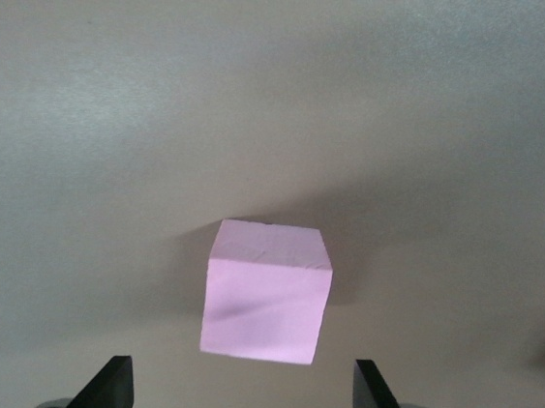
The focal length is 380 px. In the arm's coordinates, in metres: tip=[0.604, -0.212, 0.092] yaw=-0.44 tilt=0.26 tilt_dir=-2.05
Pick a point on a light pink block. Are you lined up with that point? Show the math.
Light pink block: pixel (269, 271)
Where the gripper would land: (248, 326)
Error right in the image ~ 0.011 m
Error up in the image ~ 0.032 m
Image right, in the arm's axes = (cos(yaw), sin(yaw)) = (cos(-0.44), sin(-0.44)) = (0.905, -0.426)
Image up, in the arm's axes = (-sin(yaw), cos(yaw)) = (0.426, 0.905)
Move = error right * image right + error up * image up = 0.011 * (0.905, -0.426) + 0.032 * (0.426, 0.905) = (0.024, 0.024) m
Target = tip + move = (0.604, -0.212) + (0.024, 0.024) = (0.628, -0.188) m
Length of the move = sqrt(0.024**2 + 0.024**2) = 0.034 m
Lined up (within 0.02 m)? 0.034 >= 0.02, so no
